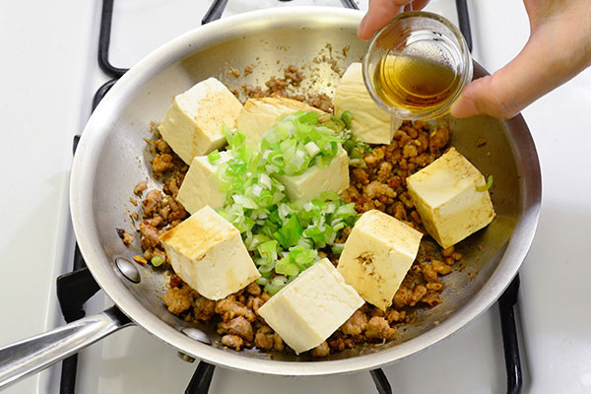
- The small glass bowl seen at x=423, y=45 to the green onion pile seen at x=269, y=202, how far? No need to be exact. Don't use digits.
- One hundred twenty-eight millimetres.
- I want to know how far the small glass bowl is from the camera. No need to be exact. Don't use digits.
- Four hundred ninety-three millimetres.
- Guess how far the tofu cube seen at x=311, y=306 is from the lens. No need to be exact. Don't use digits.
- Four hundred thirty-seven millimetres.
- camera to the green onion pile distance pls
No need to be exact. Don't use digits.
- Four hundred eighty-six millimetres.
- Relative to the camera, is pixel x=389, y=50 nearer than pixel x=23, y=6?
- Yes.
